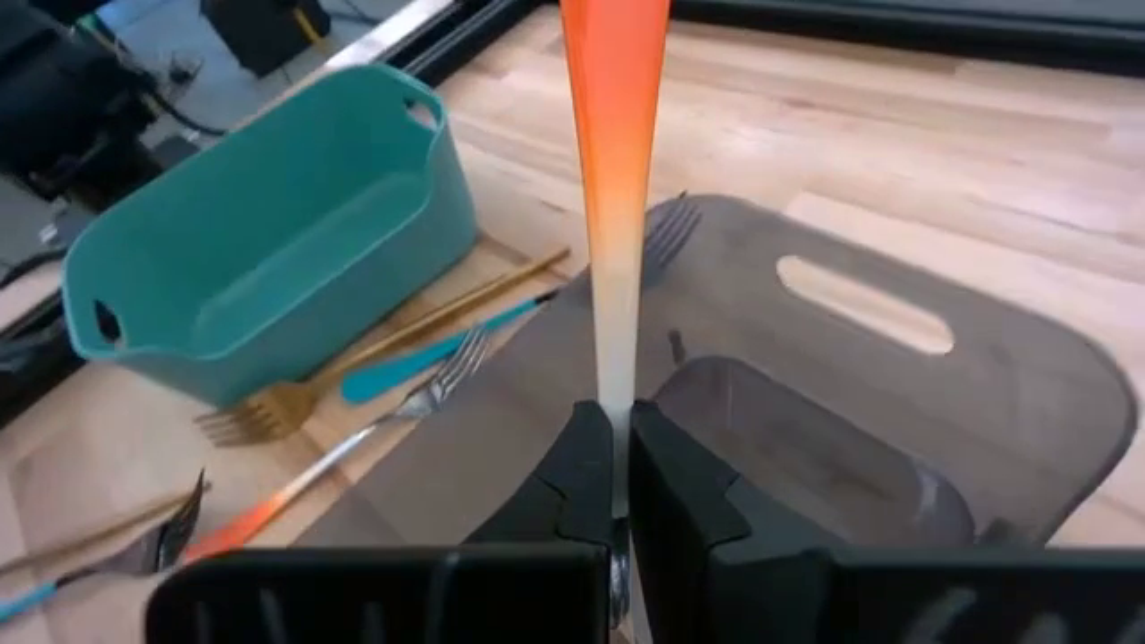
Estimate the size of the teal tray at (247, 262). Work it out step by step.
Real span ≈ 18.5 cm
Edges: (93, 361), (452, 142)
Span in pixels = √((452 − 93)² + (361 − 142)²) = 421 px
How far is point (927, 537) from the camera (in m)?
0.192
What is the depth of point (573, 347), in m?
0.282
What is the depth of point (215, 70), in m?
2.773
